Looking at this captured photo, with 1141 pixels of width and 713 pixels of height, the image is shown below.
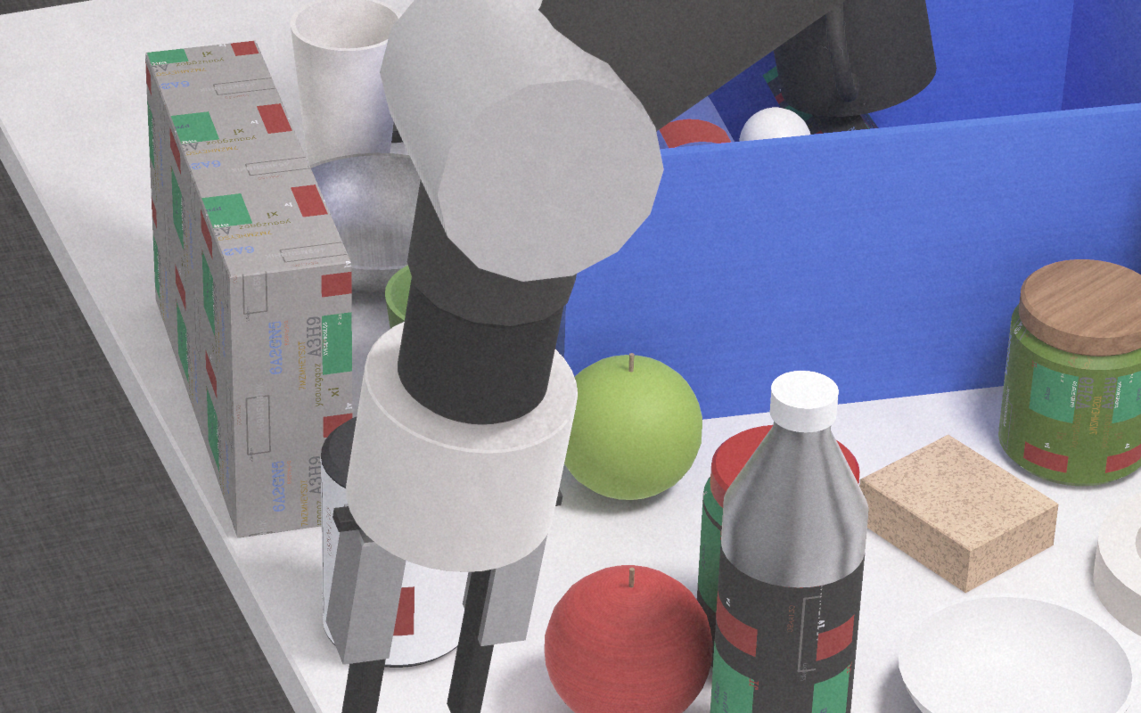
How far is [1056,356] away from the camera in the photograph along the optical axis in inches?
74.74

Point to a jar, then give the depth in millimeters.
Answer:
(1075,374), 1897 millimeters

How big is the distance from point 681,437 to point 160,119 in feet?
1.092

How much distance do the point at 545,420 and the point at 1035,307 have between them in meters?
0.593

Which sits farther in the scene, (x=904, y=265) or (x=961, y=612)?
(x=904, y=265)

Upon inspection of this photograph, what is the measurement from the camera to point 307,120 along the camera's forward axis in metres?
2.146

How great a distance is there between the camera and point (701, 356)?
196.1cm

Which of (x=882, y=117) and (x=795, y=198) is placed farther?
(x=882, y=117)

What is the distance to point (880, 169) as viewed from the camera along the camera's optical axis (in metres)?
1.920

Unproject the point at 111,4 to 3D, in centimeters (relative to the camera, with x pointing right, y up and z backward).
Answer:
(-29.7, 22.8, -235.8)

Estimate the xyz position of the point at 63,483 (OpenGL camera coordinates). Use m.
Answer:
(-0.412, -0.103, -2.958)

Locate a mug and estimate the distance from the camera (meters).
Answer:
(858,58), 2.036 meters

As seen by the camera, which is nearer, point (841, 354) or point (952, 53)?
point (841, 354)

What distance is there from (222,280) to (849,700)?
379 millimetres

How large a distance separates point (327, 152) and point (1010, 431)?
45.8 cm

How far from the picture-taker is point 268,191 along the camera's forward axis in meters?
1.861

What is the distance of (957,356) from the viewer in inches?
78.76

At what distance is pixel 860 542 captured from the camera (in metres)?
1.658

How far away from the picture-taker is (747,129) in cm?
199.0
